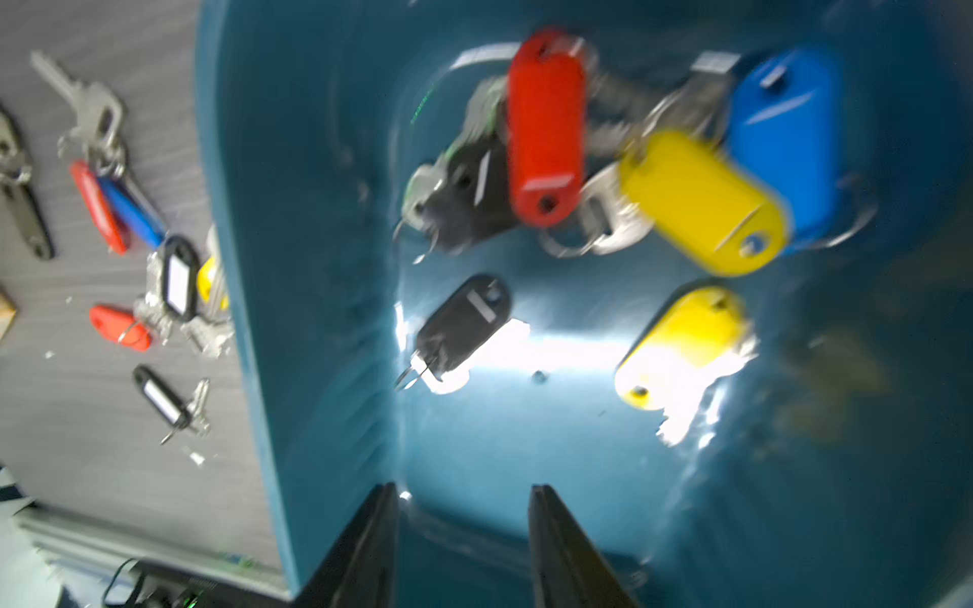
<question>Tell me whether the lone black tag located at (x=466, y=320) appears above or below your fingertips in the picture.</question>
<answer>above</answer>
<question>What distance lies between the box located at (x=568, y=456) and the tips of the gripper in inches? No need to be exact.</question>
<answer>3 in</answer>
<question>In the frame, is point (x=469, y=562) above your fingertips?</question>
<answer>no</answer>
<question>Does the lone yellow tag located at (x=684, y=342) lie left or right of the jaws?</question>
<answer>right</answer>
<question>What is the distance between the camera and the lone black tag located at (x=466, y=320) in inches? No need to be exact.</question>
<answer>6 in</answer>
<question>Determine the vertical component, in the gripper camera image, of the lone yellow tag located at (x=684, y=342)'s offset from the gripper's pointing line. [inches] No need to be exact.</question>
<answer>up: 1 in</answer>
